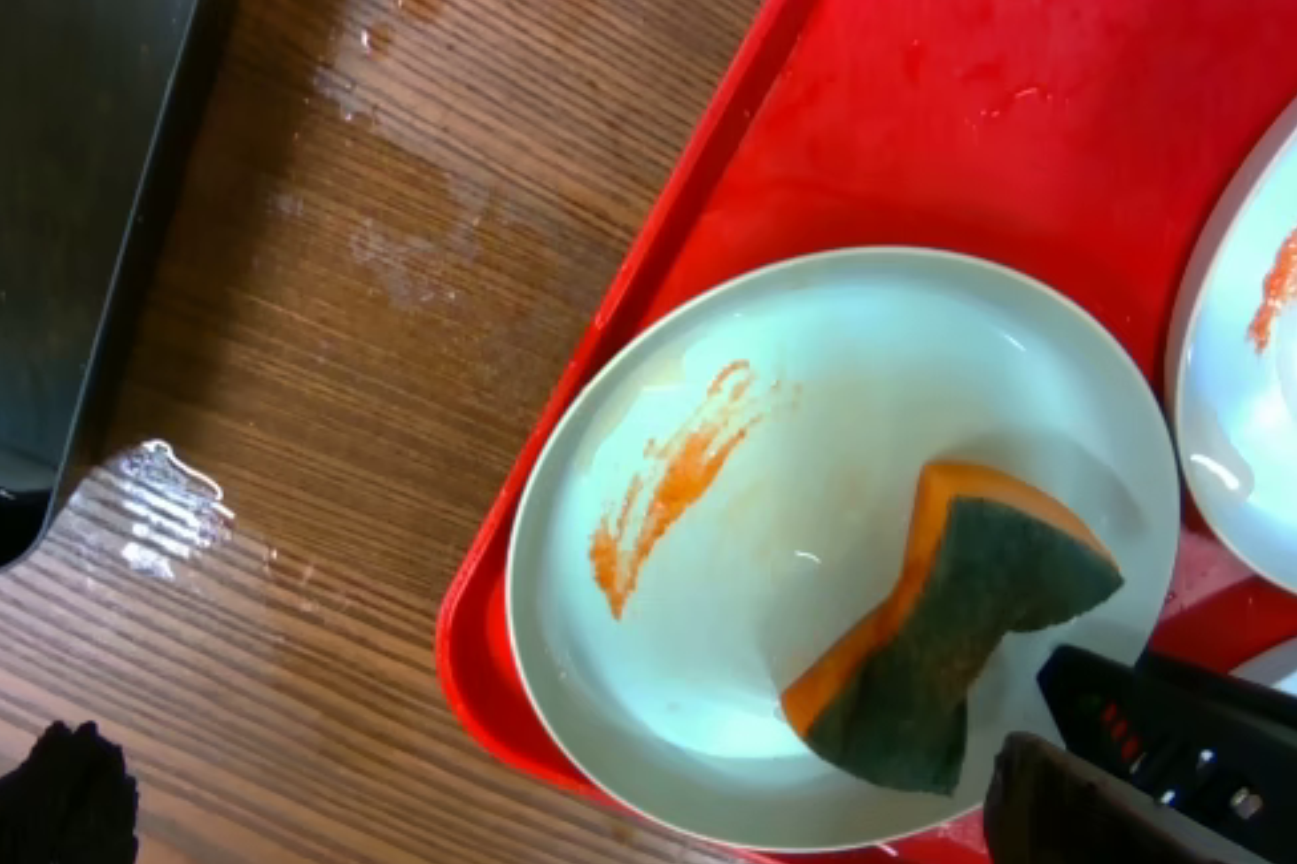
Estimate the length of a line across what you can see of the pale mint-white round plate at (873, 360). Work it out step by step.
Real span ≈ 18.5 cm
Opposite edges: (575, 759), (1104, 332)
Span in pixels = √((1104 - 575)² + (759 - 332)²) = 680 px
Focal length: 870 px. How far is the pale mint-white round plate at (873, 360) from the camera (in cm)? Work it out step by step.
Depth = focal length × real span / span in pixels = 870 × 18.5 / 680 = 23.7 cm
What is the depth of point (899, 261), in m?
0.22
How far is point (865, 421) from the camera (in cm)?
23.9
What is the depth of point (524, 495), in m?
0.22
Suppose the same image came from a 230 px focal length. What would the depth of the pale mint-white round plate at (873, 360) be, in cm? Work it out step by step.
Depth = focal length × real span / span in pixels = 230 × 18.5 / 680 = 6.3 cm
